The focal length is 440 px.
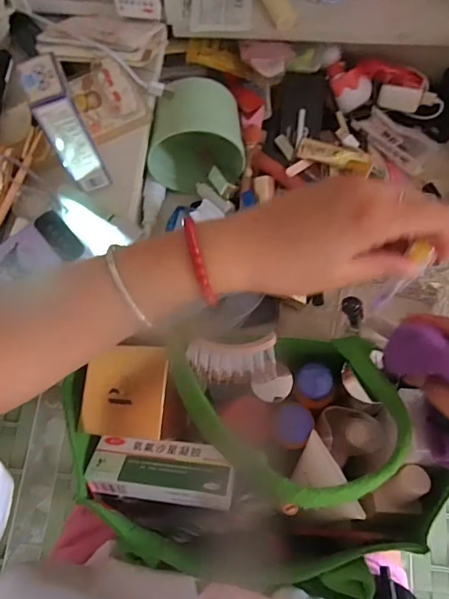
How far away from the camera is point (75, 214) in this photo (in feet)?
1.316

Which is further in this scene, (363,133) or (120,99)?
(363,133)

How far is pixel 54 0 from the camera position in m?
0.487

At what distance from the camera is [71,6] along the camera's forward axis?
493mm

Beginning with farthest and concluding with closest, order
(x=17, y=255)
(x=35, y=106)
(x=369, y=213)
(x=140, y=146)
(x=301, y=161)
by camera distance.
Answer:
(x=301, y=161) → (x=140, y=146) → (x=17, y=255) → (x=35, y=106) → (x=369, y=213)

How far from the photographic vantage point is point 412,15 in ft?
1.650

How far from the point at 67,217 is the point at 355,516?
1.151ft

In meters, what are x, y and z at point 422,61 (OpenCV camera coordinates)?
(0.248, -0.298, 0.554)

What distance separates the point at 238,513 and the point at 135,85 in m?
0.419

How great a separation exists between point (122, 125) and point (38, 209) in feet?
0.385

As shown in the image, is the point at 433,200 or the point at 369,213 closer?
the point at 369,213

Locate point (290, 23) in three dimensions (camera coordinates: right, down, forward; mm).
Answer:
(70, -293, 471)

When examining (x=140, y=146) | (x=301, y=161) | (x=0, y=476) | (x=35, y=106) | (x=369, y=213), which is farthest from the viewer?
(x=301, y=161)

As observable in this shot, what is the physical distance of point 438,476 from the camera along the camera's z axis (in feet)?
1.197

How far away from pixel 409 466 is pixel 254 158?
1.125ft

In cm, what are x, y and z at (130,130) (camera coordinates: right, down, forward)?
(-9.4, -16.8, 44.3)

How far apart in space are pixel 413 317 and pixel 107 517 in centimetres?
29.8

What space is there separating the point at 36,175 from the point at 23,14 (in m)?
0.205

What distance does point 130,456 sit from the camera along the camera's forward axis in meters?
0.406

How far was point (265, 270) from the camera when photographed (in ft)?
0.823

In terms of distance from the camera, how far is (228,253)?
0.814 ft

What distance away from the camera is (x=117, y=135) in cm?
44.1

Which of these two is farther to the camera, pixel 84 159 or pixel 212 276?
pixel 84 159
